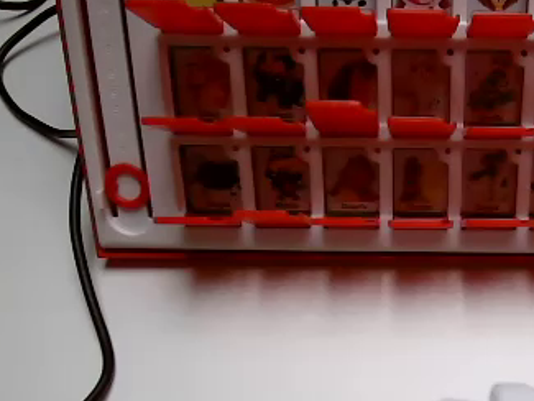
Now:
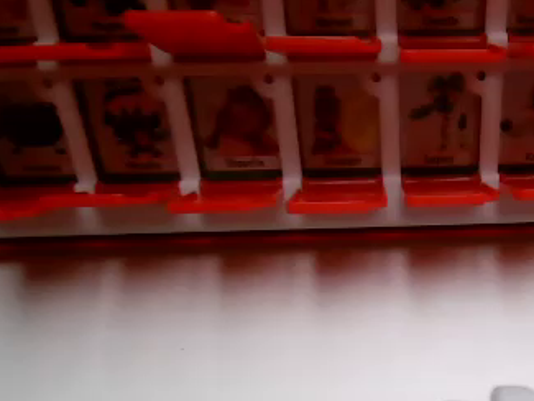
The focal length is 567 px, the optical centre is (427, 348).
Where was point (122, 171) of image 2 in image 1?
[272, 208]
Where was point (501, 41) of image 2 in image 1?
[532, 128]
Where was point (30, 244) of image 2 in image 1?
[200, 256]
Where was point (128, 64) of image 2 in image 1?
[290, 137]
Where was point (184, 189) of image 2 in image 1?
[314, 218]
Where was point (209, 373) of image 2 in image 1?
[317, 346]
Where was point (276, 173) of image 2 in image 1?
[375, 213]
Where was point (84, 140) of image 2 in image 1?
[252, 186]
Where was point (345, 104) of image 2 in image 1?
[426, 168]
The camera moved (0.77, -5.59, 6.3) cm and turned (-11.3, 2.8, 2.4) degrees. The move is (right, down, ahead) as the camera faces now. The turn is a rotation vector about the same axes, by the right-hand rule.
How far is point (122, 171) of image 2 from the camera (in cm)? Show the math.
In image 1: (272, 208)
Lens distortion: small
With the camera's turn undone = (272, 208) rotated by (11.3, -2.8, -2.4) degrees = (221, 86)
Parallax in x = 221 - 122 = 99 px
Pixels from centre = 221 - 427 = -206 px
Depth = (focal length · move right - pixels from centre · move ahead) / parallax = (567 · 0.77 - (-206) · 6.3) / 99 = (436.59 - (-1297.8)) / 99 = 1734.39 / 99 = 17.5 cm
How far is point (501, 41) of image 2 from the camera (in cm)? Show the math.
In image 1: (532, 128)
Lens distortion: small
With the camera's turn undone = (532, 128) rotated by (11.3, -2.8, -2.4) degrees = (500, -15)
Parallax in y = -15 - 41 = -56 px
Pixels from centre = -15 - 348 = -363 px
Depth = (focal length · move down - pixels from centre · move ahead) / parallax = (567 · (-5.59) - (-363) · 6.3) / (-56) = (-3169.53 - (-2286.9)) / (-56) = -882.63 / (-56) = 15.8 cm
